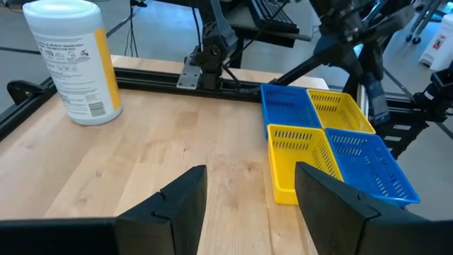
Question: Give me the range from the camera to the yellow basket near <298, 144>. Give it in mm. Roughly is fine. Leave out the unit.
Answer: 463

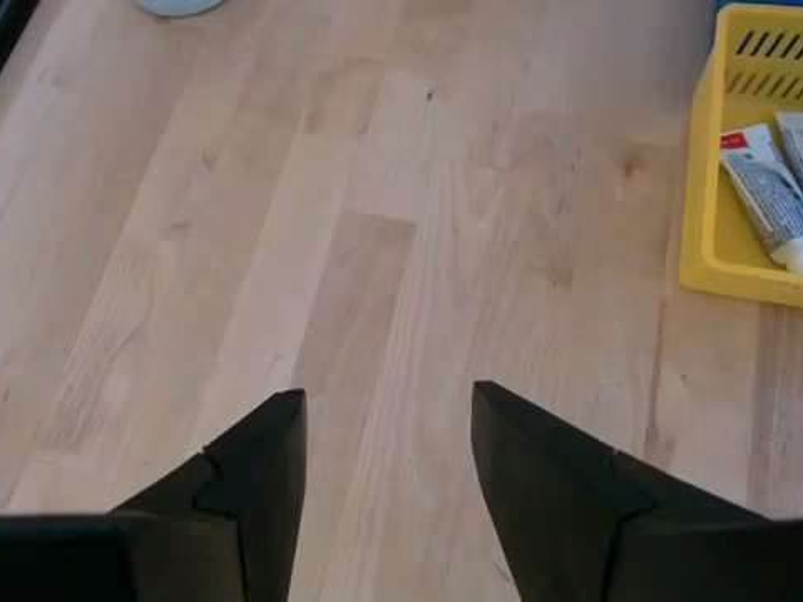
Question: Give me the range from the camera to the yellow basket near <787, 64>. Give it in mm. Roughly is fine. Leave out the unit.
Answer: 291

